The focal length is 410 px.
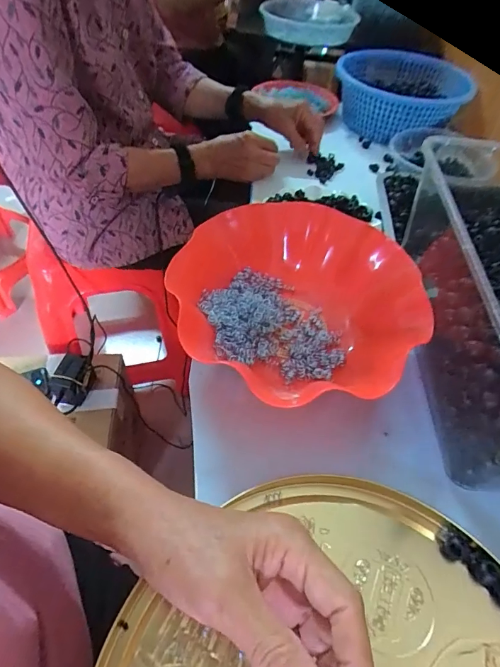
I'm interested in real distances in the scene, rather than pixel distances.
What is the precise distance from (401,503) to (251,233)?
0.974 ft

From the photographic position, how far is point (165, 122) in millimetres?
866

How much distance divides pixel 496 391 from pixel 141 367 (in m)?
0.862

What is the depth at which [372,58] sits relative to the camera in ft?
2.775

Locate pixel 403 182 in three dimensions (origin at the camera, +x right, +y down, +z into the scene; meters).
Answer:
(0.245, -0.242, 0.649)

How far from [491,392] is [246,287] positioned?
23.2 cm

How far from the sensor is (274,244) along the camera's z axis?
46.0 centimetres

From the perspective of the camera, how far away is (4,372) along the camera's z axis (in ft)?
1.050

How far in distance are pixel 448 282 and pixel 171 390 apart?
0.880 m

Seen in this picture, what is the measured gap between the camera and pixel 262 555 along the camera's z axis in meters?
0.202

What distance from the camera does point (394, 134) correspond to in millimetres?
807

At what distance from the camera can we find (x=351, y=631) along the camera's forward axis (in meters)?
0.182

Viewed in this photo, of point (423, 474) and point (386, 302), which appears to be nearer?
point (423, 474)

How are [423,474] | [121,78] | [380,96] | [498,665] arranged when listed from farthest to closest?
[380,96], [121,78], [423,474], [498,665]

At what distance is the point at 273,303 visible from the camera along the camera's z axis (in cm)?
40.5

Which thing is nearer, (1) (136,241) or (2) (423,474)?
(2) (423,474)

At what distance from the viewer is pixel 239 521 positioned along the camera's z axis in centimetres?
21.5

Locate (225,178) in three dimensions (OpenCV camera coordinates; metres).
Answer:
(-0.042, -0.270, 0.706)

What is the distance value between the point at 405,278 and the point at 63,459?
31.6 cm

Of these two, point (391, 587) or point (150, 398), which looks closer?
point (391, 587)

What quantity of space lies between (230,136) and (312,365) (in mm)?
480

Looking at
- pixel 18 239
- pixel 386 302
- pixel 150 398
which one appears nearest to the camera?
pixel 386 302

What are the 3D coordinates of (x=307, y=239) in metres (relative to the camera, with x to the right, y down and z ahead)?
(0.064, -0.106, 0.458)
